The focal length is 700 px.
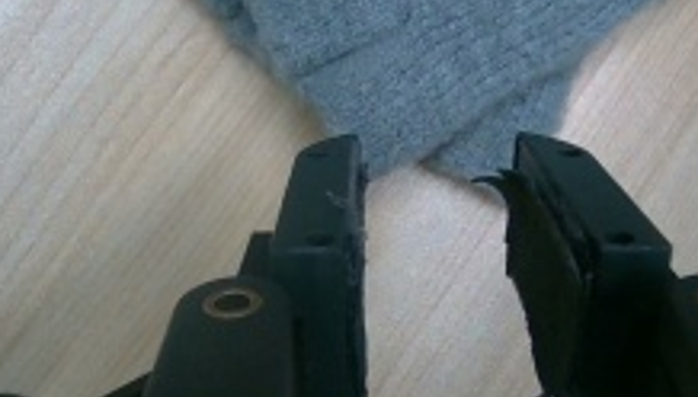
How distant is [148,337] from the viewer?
5.39 inches

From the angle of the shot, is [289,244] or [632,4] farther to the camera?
[632,4]

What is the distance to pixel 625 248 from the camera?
7.5 cm

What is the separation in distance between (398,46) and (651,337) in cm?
8.0

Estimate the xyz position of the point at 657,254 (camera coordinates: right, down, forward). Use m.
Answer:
(0.034, 0.006, 0.075)

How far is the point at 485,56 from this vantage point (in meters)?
0.142

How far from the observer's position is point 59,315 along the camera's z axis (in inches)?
5.29

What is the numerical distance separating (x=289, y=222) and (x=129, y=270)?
64mm

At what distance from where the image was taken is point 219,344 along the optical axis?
0.228 feet

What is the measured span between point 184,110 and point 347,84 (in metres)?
0.033

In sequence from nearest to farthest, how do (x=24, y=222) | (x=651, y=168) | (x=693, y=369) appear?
(x=693, y=369)
(x=24, y=222)
(x=651, y=168)

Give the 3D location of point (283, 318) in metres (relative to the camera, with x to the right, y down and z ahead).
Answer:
(-0.007, 0.013, 0.073)

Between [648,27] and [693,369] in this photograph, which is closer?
[693,369]

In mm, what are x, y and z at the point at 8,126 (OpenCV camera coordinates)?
(-64, -14, 134)

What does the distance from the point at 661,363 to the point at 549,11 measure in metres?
0.091

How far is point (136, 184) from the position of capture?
0.453ft

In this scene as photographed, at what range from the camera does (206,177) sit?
0.461 feet

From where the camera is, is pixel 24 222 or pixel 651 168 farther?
pixel 651 168

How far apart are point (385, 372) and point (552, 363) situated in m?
0.062

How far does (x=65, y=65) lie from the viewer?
13.7 centimetres

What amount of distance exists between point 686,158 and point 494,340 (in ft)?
0.210

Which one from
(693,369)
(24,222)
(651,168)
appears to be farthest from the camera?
(651,168)

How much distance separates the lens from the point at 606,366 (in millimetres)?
80
